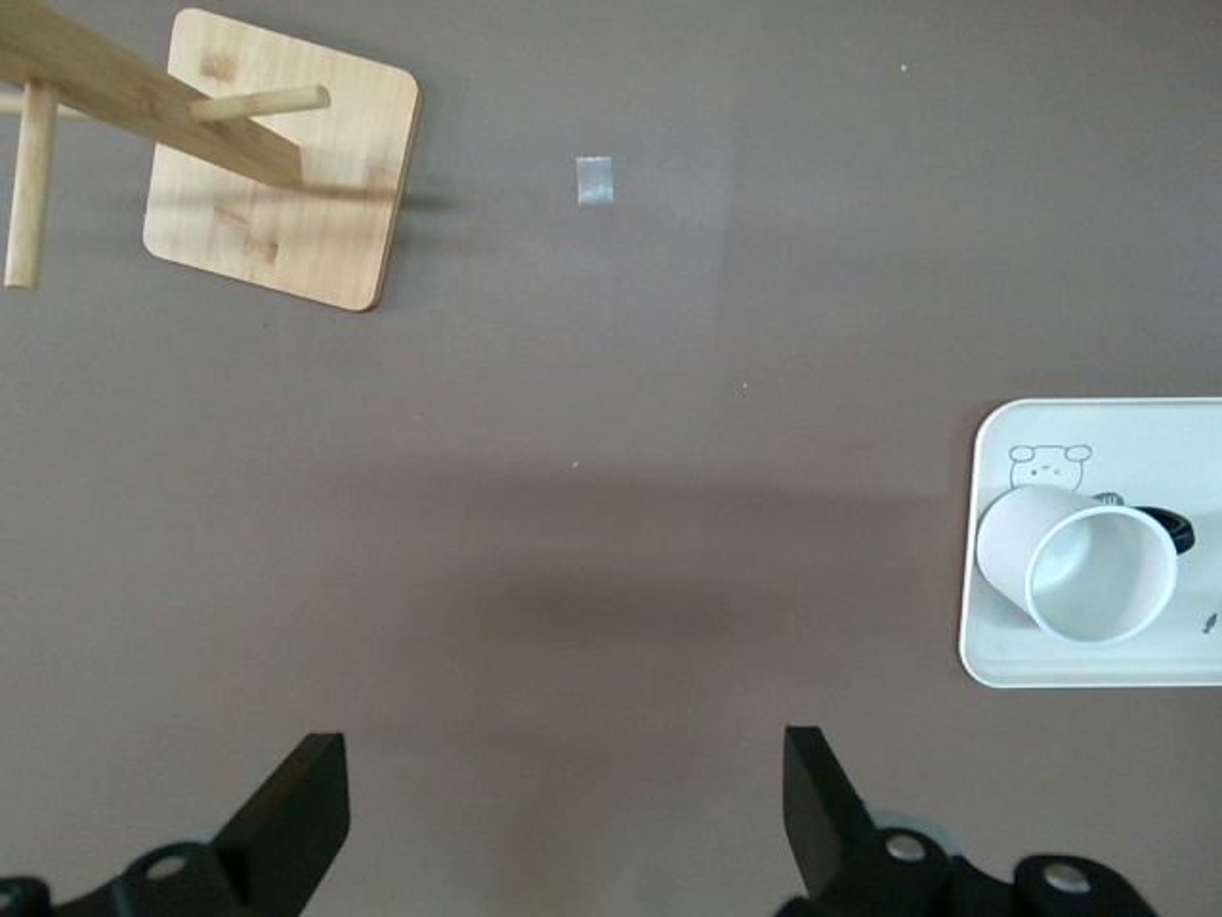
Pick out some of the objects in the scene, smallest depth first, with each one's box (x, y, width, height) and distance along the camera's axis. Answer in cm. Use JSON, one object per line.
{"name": "wooden mug rack", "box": [0, 0, 420, 311], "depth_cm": 45.8}
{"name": "clear tape piece", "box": [577, 157, 36, 47], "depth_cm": 49.6}
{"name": "white tray", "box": [959, 397, 263, 291], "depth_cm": 53.2}
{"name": "white mug", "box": [976, 485, 215, 161], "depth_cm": 53.5}

